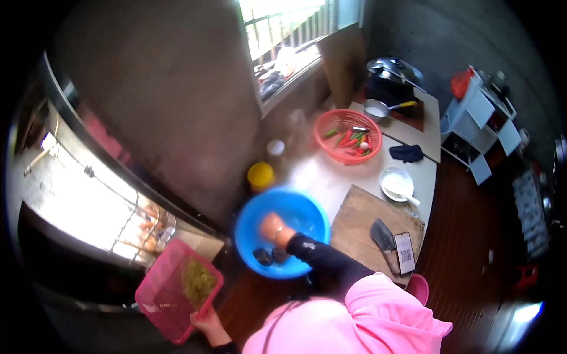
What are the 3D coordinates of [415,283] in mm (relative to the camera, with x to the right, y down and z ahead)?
(844, 697, 868)

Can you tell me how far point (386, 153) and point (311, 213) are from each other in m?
0.521

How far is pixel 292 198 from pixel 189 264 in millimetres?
462

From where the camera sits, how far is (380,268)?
55.5 cm

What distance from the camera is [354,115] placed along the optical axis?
89.6cm

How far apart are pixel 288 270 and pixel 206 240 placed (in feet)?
3.881

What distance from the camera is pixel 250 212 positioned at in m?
0.670

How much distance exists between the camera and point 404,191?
0.715 m

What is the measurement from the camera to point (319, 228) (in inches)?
26.38

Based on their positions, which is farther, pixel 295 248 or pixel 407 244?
pixel 407 244

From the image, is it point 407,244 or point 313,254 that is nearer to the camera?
point 313,254

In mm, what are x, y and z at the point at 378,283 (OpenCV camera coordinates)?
(141, 167, 237)

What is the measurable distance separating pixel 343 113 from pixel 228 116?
2.110 ft

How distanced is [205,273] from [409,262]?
0.729m

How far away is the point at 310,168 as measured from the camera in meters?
0.862

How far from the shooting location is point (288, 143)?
0.837 meters

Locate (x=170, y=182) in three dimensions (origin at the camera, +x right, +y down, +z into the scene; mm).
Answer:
(-299, 4, 378)

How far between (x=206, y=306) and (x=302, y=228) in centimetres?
45.0

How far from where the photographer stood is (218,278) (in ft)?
1.456

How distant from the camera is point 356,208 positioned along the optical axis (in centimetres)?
67.9
